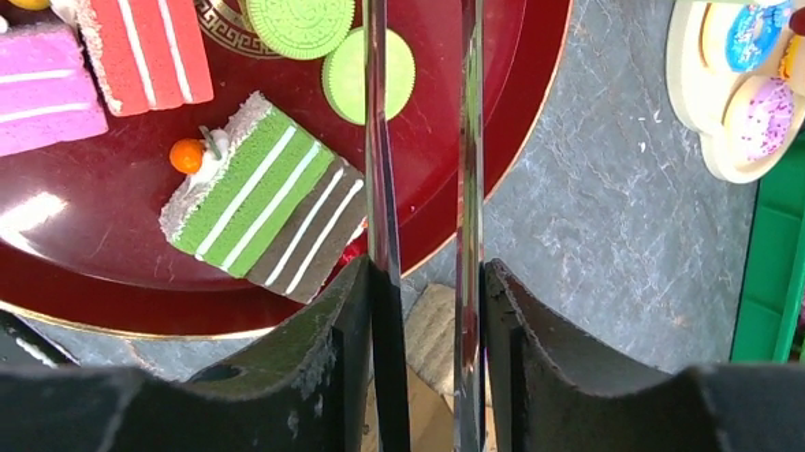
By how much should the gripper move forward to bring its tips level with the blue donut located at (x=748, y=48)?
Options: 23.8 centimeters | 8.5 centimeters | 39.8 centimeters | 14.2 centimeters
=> 23.8 centimeters
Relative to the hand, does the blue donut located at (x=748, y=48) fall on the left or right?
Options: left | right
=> right
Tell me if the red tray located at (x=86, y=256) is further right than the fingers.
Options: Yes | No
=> No
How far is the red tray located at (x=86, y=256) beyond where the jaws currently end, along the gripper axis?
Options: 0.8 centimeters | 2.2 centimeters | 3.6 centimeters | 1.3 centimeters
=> 3.6 centimeters
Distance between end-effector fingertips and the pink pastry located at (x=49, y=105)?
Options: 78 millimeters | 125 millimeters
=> 125 millimeters
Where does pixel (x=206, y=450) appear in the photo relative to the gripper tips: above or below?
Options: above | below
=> below
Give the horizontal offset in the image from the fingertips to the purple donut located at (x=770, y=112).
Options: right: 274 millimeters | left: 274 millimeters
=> right: 274 millimeters
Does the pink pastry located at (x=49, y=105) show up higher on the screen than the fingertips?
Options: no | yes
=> yes
